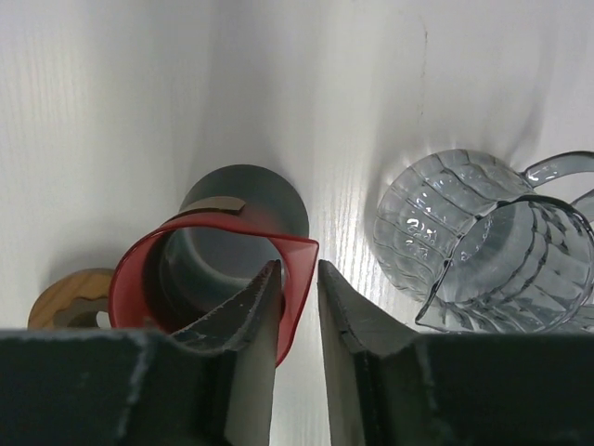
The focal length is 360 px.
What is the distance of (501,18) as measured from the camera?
0.235 metres

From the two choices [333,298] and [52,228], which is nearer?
[333,298]

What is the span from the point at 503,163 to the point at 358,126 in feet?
0.314

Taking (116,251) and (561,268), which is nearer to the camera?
(561,268)

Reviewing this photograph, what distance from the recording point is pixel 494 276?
0.855ft

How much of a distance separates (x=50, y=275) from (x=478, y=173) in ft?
0.990

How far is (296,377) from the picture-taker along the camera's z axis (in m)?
0.293

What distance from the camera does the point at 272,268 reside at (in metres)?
0.130

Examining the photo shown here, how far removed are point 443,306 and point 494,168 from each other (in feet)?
0.290

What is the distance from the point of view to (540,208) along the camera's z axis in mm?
213

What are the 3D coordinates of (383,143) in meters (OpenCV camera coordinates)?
(0.057, -0.056, 0.251)

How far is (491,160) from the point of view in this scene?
230 millimetres

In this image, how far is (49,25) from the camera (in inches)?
8.92

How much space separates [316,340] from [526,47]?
254mm

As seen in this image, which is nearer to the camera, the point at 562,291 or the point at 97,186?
the point at 562,291

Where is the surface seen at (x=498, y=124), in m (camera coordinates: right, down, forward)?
(0.137, -0.070, 0.250)

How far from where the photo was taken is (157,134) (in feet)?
0.802
